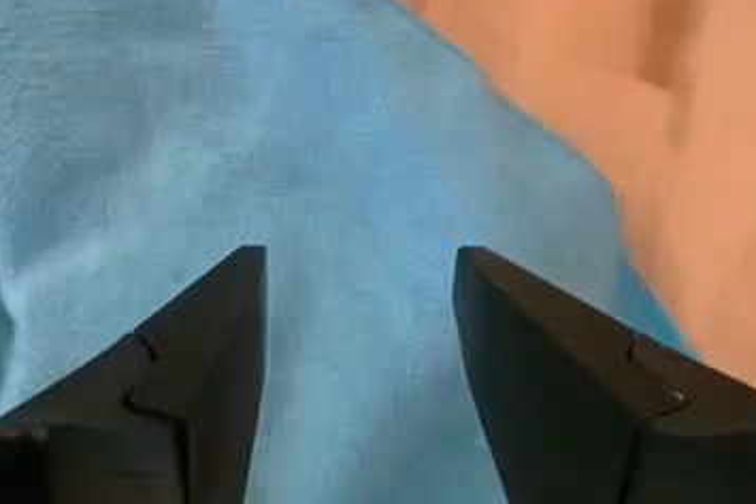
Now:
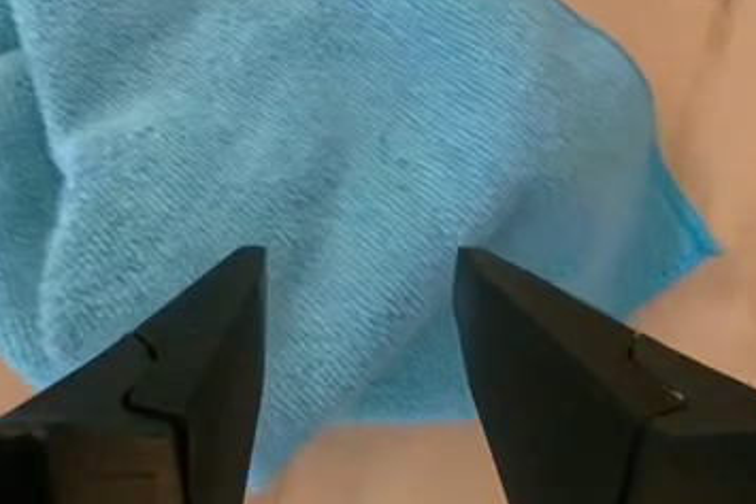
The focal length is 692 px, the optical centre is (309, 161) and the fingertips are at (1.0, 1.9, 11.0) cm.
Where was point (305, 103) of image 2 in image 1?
[266, 236]
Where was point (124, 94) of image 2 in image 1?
[78, 233]
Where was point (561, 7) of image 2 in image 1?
[519, 120]
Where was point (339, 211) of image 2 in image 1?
[304, 354]
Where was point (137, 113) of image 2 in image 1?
[92, 253]
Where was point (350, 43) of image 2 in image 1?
[310, 170]
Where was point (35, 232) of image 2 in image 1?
out of view
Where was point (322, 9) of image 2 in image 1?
[281, 135]
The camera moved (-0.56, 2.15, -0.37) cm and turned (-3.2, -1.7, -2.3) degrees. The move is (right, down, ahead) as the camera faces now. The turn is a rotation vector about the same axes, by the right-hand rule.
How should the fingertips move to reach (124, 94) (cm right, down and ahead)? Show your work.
In image 1: (78, 233)
Lens distortion: small
Corrected for the turn = (78, 233) rotated by (3.2, 1.7, 2.3) degrees = (100, 185)
Shift in y = 185 - 94 = 91 px
Pixels from centre = 185 - 161 = 24 px
Depth = (focal length · move down - pixels from centre · move ahead) / shift = (692 · 2.15 - 24 · (-0.37)) / 91 = (1487.8 - (-8.88)) / 91 = 1496.68 / 91 = 16.4 cm
Right of the camera = (x - centre x) · depth / focal length = (124 - 309) · 16.4 / 692 = -4.4 cm
Down from the camera = (y - centre y) · depth / focal length = (94 - 161) · 16.4 / 692 = -1.6 cm
Offset = (right, down, depth) - fingertips = (-4.4, -1.6, 16.4) - (1.0, 1.9, 11.0) = (-5.4, -3.5, 5.4) cm
Between the fingers? no
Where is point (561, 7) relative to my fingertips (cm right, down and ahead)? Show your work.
In image 1: (519, 120)
Lens distortion: small
Corrected for the turn = (519, 120) rotated by (3.2, 1.7, 2.3) degrees = (545, 89)
Shift in y = 89 - 7 = 82 px
Pixels from centre = 89 - 161 = -72 px
Depth = (focal length · move down - pixels from centre · move ahead) / shift = (692 · 2.15 - (-72) · (-0.37)) / 82 = (1487.8 - 26.64) / 82 = 1461.16 / 82 = 17.8 cm
Right of the camera = (x - centre x) · depth / focal length = (561 - 309) · 17.8 / 692 = 6.5 cm
Down from the camera = (y - centre y) · depth / focal length = (7 - 161) · 17.8 / 692 = -4.0 cm
Offset = (right, down, depth) - fingertips = (6.5, -4.0, 17.8) - (1.0, 1.9, 11.0) = (5.5, -5.9, 6.8) cm
Between the fingers? no
